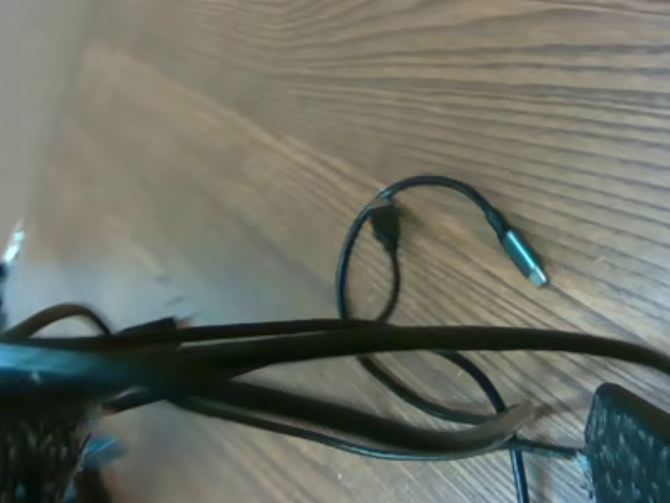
Teleop check — nudging the hand 10 centimeters forward, would it still be short of the black plug seen at (383,209)? Return a boolean.
true
How far sideways must you move the gripper to be aligned with the black plug seen at (383,209) in cm? Use signs: + is right.
2.3
